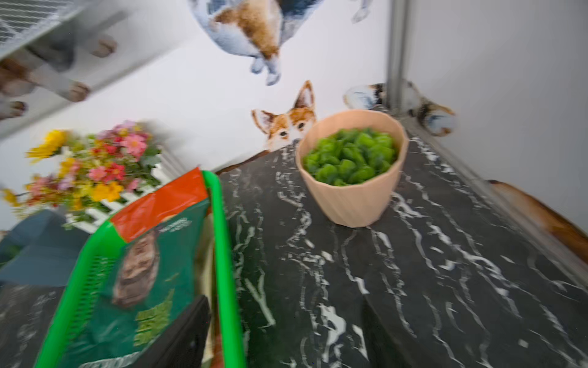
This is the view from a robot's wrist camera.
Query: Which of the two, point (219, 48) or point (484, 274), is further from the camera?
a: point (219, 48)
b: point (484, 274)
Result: a
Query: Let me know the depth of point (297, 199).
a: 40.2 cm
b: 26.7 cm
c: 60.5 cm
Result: a
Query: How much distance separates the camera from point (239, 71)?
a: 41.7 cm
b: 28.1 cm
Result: a
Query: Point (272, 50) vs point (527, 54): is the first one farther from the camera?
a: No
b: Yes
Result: b
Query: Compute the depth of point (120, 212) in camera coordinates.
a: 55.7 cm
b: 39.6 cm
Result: b
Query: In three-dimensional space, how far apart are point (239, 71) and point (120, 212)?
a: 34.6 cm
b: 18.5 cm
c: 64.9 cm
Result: a
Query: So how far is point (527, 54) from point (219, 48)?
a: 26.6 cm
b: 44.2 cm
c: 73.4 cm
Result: b
